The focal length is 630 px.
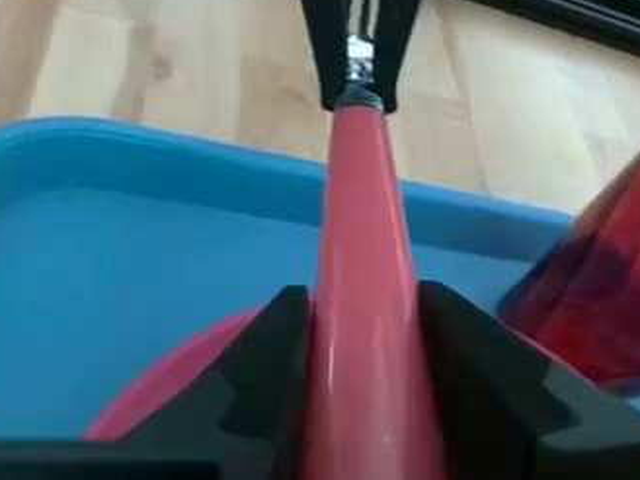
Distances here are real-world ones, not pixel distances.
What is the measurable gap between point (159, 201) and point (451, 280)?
136mm

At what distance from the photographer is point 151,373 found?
0.18 meters

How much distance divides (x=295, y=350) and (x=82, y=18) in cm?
27.4

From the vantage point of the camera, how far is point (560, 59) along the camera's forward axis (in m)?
0.46

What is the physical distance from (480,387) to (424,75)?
332mm

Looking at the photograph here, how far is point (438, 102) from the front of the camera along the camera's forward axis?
370 millimetres

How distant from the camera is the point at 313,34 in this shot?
14.6cm

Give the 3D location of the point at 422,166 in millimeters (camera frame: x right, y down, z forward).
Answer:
(53, -39, 333)

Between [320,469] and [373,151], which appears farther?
[373,151]

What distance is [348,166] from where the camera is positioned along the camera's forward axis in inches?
4.79

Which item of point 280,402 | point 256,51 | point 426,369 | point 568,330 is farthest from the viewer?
point 256,51

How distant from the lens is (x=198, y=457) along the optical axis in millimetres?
35

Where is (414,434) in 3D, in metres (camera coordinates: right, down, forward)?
(0.012, 0.024, 0.081)

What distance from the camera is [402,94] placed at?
0.36 meters

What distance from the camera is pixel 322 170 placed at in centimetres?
26.3

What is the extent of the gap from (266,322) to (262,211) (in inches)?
7.22

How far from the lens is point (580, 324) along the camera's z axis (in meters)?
0.24

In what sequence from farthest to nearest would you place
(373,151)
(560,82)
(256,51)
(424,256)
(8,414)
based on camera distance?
1. (560,82)
2. (256,51)
3. (424,256)
4. (8,414)
5. (373,151)

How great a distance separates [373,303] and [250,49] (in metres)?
0.27

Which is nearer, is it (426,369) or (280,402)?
(280,402)

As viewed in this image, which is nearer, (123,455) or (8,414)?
(123,455)

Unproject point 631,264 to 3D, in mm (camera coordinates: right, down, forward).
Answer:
(104, 8, 216)
